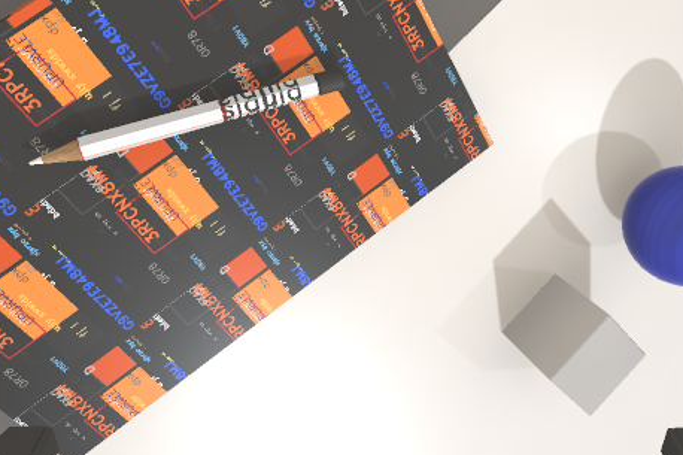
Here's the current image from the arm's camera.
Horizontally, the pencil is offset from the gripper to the left.
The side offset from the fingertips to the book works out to 63 millimetres left.
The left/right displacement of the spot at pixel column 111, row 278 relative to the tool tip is 87 millimetres left.
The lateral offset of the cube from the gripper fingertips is 95 millimetres right.
